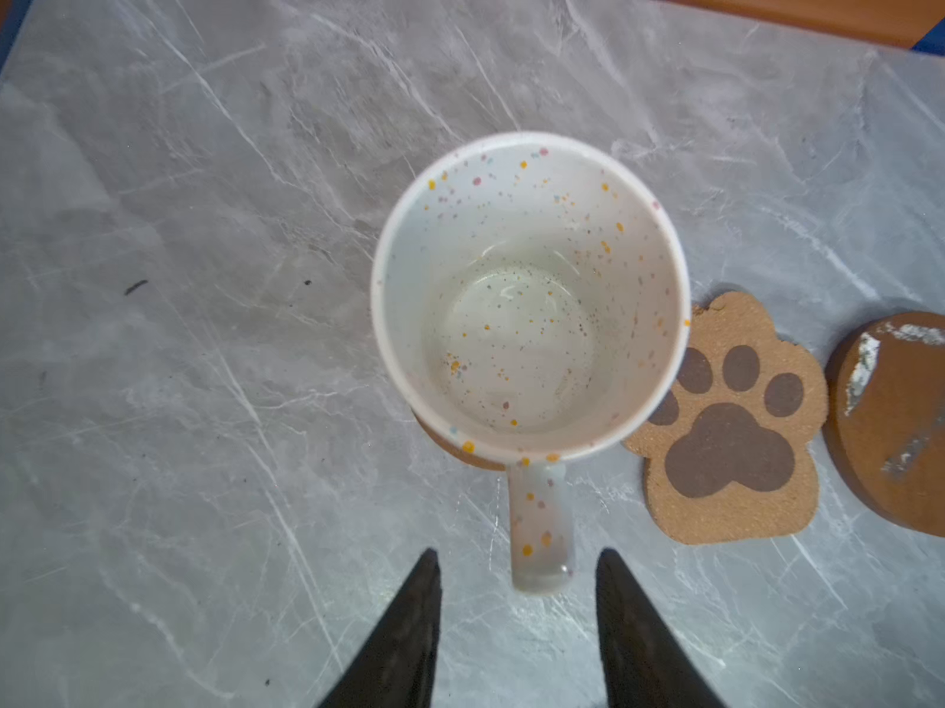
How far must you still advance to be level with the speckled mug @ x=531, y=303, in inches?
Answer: 5.3 in.
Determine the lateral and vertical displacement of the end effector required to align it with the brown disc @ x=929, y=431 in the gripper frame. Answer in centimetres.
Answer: 21.6 cm to the right, 4.2 cm down.
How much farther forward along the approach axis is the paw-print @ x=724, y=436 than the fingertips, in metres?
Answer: 0.102 m.
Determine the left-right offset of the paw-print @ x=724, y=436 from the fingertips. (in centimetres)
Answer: 10.9 cm to the right.
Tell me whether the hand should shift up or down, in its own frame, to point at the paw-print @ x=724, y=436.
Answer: Down.
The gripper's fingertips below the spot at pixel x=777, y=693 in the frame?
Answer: No.
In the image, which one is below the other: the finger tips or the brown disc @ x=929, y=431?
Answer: The finger tips.
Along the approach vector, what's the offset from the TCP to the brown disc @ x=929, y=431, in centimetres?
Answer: 10.3 cm.
